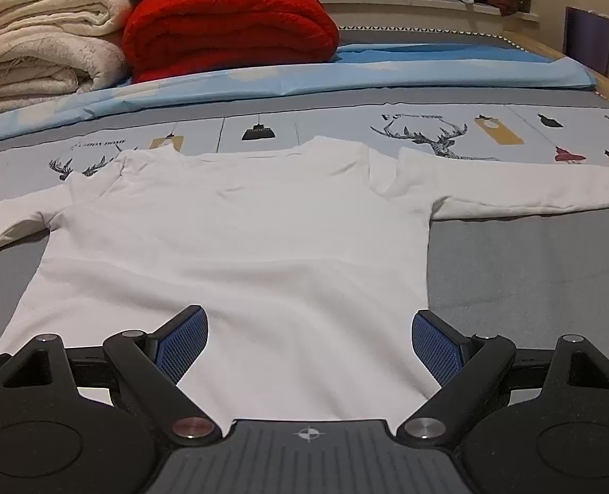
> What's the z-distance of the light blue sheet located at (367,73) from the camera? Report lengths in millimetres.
855 mm
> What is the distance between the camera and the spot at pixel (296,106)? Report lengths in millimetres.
751 mm
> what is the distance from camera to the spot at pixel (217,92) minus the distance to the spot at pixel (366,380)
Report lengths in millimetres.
518 mm
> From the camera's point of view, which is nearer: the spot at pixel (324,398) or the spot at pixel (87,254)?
The spot at pixel (324,398)
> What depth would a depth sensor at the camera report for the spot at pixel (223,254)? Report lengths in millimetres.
416 mm
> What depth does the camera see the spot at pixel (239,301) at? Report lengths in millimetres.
363 mm
